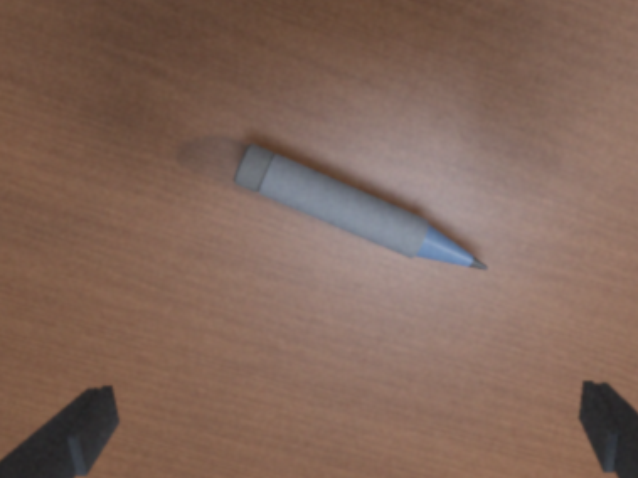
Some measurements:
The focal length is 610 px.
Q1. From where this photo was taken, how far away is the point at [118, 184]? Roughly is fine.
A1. 22 cm

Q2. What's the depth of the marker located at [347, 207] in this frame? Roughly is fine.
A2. 20 cm

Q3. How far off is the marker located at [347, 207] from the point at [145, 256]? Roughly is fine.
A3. 8 cm

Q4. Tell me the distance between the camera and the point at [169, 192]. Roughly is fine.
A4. 22 cm

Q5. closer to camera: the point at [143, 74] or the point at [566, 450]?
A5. the point at [143, 74]

